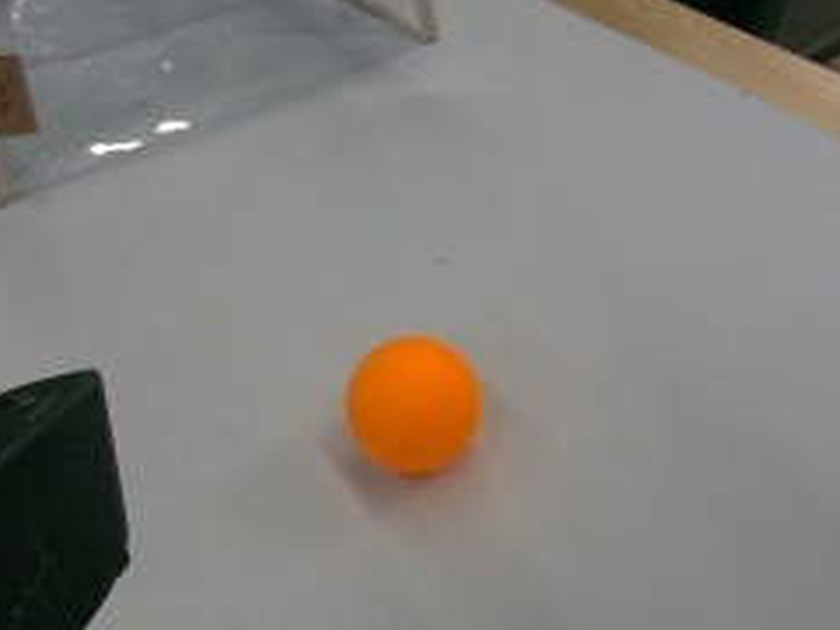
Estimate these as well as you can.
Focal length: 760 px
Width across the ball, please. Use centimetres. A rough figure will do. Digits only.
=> 4
